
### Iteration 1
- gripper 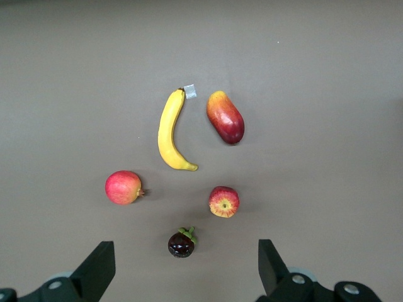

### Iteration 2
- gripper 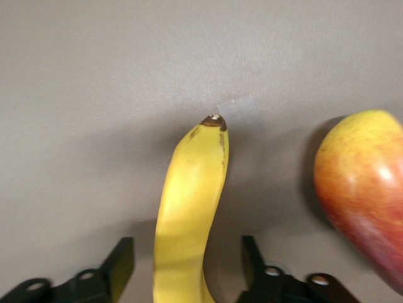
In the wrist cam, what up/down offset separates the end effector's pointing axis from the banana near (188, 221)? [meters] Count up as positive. 0.027
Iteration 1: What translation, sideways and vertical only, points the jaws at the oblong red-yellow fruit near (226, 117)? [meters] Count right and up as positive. [0.058, 0.108]
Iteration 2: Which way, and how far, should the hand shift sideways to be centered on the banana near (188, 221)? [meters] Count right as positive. 0.002
